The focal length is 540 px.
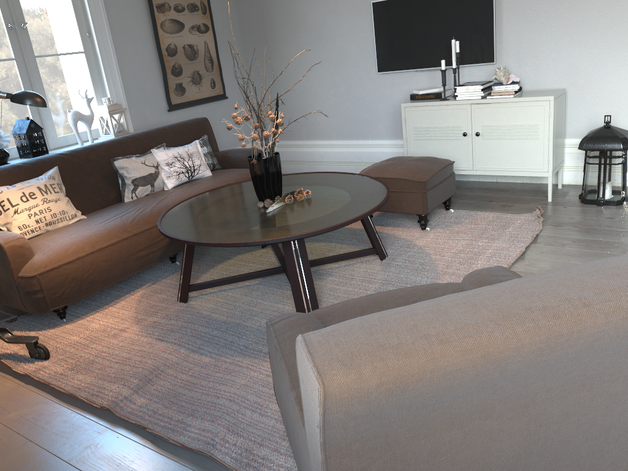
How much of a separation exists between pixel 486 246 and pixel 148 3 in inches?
138

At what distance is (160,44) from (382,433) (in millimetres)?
4574

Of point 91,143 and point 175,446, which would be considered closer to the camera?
point 175,446

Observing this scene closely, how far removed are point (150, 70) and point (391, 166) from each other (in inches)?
96.6

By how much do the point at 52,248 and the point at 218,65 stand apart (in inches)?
120

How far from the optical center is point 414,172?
3578 mm

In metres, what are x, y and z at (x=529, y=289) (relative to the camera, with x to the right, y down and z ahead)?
(0.42, 0.11, 1.07)

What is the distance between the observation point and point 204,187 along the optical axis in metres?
3.84

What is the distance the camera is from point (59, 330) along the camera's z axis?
9.57ft

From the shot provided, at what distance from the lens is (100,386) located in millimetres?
2324

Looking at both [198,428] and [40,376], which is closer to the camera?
[198,428]

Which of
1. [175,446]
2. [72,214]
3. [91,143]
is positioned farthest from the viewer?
[91,143]

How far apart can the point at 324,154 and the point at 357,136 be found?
0.43 metres

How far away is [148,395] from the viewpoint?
2236mm

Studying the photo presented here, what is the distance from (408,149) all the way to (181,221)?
7.27 feet

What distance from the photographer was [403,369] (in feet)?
3.05

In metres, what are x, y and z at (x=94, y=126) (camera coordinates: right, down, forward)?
(-1.80, -0.87, 4.46)

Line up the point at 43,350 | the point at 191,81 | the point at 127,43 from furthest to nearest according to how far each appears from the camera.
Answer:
the point at 191,81, the point at 127,43, the point at 43,350

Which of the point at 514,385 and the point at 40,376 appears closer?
the point at 514,385

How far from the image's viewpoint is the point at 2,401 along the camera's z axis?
93.7 inches

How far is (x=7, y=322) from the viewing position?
307 cm

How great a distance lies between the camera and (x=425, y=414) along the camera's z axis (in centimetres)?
101

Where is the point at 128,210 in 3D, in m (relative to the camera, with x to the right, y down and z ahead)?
(-1.19, -0.14, 3.48)
